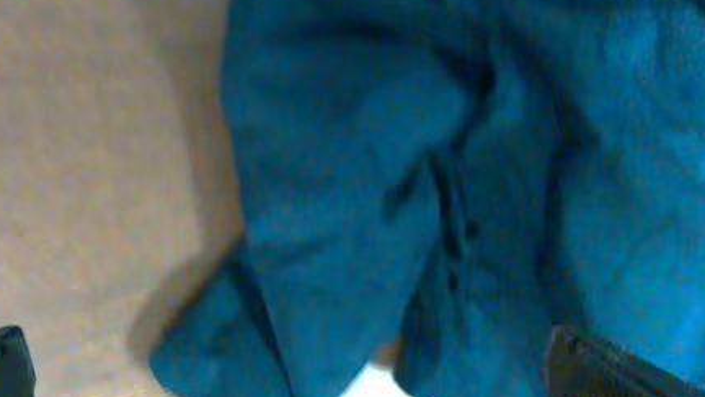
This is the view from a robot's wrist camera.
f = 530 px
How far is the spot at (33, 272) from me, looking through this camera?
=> 25.3 centimeters.
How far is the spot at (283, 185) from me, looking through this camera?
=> 26.9 centimeters.
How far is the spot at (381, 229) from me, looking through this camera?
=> 29.1 centimeters.
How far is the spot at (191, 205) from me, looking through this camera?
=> 28.5 centimeters.
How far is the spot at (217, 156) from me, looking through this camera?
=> 29.0 centimeters.
